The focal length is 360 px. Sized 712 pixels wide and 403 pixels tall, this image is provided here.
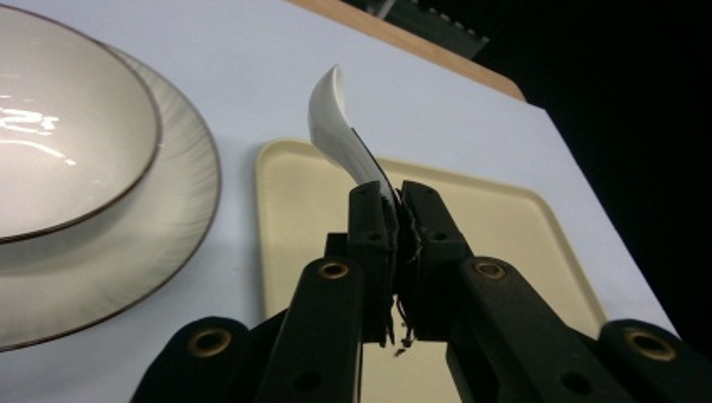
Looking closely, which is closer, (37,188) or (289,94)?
(37,188)

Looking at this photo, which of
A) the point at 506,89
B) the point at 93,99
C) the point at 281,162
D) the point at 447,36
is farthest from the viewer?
the point at 447,36

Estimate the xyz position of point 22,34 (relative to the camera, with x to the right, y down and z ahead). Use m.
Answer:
(-0.143, -0.072, 0.156)

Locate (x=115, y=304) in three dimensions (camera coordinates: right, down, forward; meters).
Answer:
(-0.105, 0.046, 0.158)

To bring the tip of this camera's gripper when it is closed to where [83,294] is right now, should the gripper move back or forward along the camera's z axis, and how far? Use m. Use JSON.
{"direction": "forward", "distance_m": 0.045}

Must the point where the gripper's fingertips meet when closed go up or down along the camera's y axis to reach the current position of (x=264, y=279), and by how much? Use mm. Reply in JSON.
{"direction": "down", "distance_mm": 41}

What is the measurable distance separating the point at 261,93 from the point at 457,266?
0.903ft

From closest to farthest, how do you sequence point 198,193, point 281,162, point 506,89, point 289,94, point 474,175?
1. point 198,193
2. point 281,162
3. point 289,94
4. point 474,175
5. point 506,89

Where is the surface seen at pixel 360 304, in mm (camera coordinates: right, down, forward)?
(1, 18, 62)

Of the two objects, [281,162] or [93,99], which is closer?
[93,99]

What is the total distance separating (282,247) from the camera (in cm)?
24.1

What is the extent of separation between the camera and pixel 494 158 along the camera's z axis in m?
0.472

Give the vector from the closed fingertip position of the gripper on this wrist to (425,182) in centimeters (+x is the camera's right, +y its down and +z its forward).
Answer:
(6.0, -2.5, 24.8)

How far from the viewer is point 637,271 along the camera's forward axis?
0.517 metres

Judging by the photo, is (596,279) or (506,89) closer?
(596,279)

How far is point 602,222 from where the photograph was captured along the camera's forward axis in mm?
543

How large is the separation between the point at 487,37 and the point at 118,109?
2.891 metres

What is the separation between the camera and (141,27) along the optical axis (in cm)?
27.6

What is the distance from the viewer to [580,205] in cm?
53.7

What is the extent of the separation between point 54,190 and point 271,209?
117 mm

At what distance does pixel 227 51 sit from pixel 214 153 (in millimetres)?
136

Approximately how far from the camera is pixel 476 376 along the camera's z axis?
0.066 m

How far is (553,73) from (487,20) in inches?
60.89

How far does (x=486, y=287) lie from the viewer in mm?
66

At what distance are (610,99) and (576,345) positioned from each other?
1.229 metres

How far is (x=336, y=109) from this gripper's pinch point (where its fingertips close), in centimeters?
4.2

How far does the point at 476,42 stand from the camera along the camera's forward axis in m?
2.542
